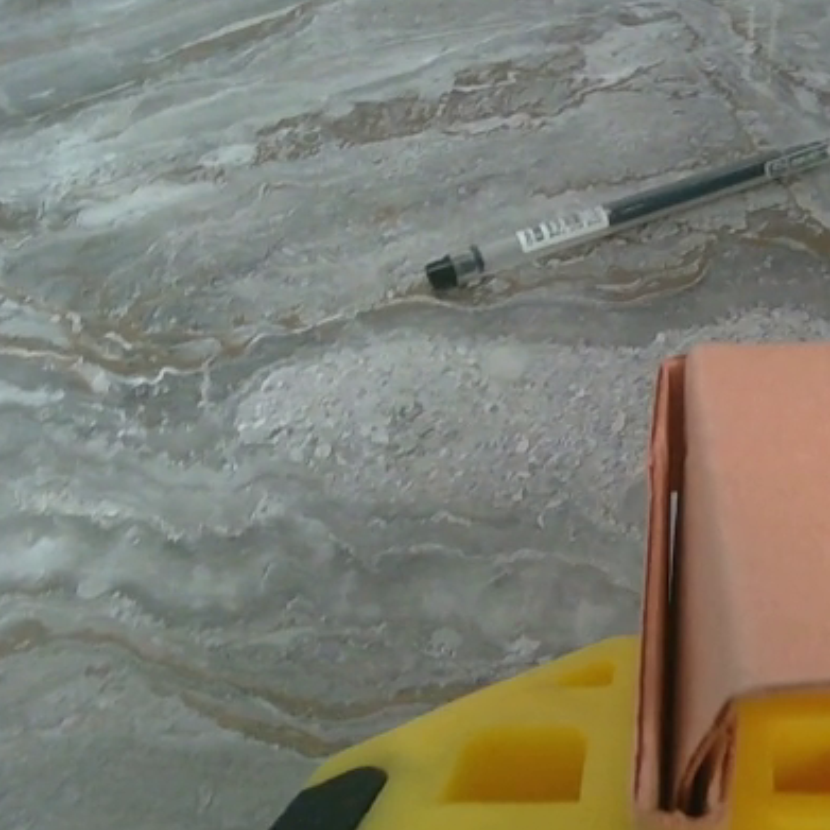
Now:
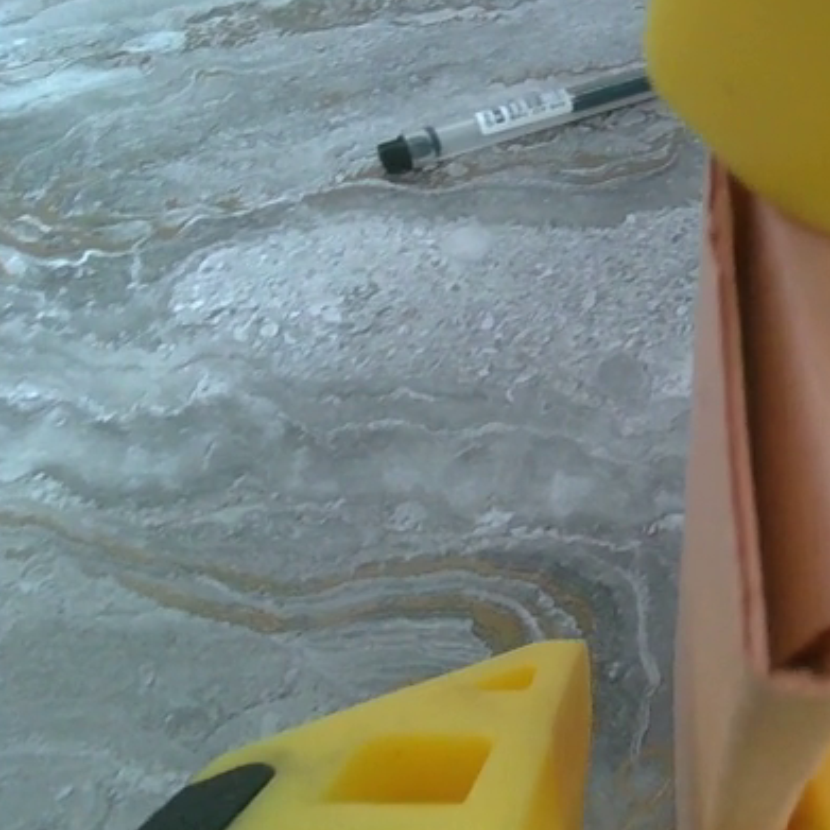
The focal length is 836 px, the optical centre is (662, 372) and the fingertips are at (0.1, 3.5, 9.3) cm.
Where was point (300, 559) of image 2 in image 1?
[344, 683]
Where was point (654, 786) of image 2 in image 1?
out of view
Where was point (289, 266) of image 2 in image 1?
[342, 385]
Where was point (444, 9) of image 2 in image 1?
[492, 117]
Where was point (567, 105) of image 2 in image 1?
[603, 221]
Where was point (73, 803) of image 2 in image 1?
out of view
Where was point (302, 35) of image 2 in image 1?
[361, 146]
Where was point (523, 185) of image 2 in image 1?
[560, 302]
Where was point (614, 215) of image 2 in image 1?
[645, 334]
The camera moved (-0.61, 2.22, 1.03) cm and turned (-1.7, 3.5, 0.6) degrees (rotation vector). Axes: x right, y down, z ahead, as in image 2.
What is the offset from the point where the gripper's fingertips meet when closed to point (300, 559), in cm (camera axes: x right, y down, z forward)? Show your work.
Same point in image 1: (344, 683)
Lens distortion: small
Corrected for the turn = (344, 683) rotated by (1.7, -3.5, -0.6) degrees = (291, 666)
Shift in y = 666 - 559 = 107 px
Pixels from centre = 666 - 372 = 294 px
Depth = (focal length * move down - pixels from centre * move ahead) / shift = (836 * 2.22 - 294 * 1.03) / 107 = (1855.92 - 302.82) / 107 = 1553.1 / 107 = 14.5 cm
Right of the camera = (x - centre x) * depth / focal length = (300 - 662) * 14.5 / 836 = -6.3 cm
Down from the camera = (y - centre y) * depth / focal length = (559 - 372) * 14.5 / 836 = 3.2 cm
Offset = (right, down, depth) - fingertips = (-6.3, 3.2, 14.5) - (0.1, 3.5, 9.3) = (-6.4, -0.3, 5.2) cm
Is that point where the fingertips would close? no
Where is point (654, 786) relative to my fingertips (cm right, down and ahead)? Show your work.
Same point in image 1: out of view, so can't triangulate
Depth by eye ~ 12.2 cm
Right of the camera = (x - centre x) * depth / focal length = (654 - 662) * 12.2 / 836 = -0.1 cm
Down from the camera = (y - centre y) * depth / focal length = (786 - 372) * 12.2 / 836 = 6.0 cm
Offset = (right, down, depth) - fingertips = (-0.1, 6.0, 12.2) - (0.1, 3.5, 9.3) = (-0.2, 2.5, 2.9) cm
Is that point where the fingertips would close? no
